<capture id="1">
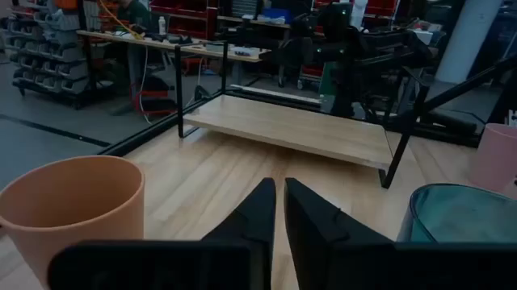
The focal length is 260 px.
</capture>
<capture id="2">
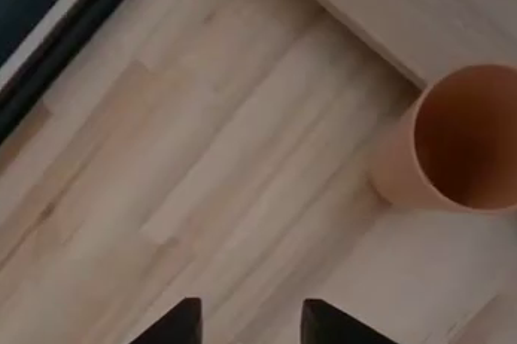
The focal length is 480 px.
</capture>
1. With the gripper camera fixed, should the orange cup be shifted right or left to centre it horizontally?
Left
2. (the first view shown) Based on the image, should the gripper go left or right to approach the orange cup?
Left
